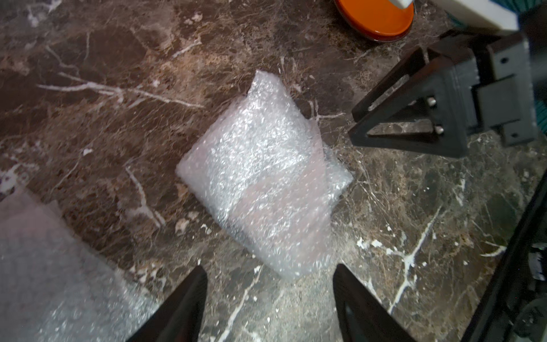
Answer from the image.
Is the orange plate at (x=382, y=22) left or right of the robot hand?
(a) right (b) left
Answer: (a)
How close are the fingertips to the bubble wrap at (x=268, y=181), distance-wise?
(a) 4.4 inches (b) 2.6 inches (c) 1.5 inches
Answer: (a)
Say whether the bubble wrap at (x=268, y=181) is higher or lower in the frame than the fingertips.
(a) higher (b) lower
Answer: (a)
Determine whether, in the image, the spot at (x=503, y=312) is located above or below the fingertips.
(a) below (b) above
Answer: (a)
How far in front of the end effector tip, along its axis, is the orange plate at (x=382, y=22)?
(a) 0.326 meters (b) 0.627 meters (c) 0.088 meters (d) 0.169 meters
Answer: (a)
